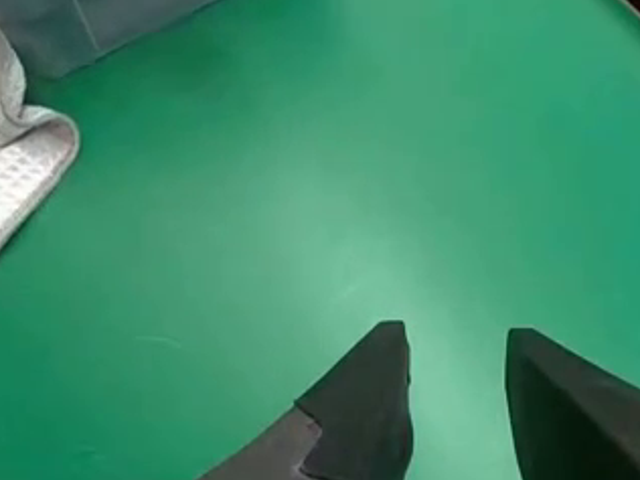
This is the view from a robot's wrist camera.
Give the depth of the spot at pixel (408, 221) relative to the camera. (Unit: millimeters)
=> 358
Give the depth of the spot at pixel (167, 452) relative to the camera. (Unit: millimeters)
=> 314
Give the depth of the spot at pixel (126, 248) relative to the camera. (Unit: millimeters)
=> 365
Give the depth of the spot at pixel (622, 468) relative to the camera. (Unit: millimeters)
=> 61
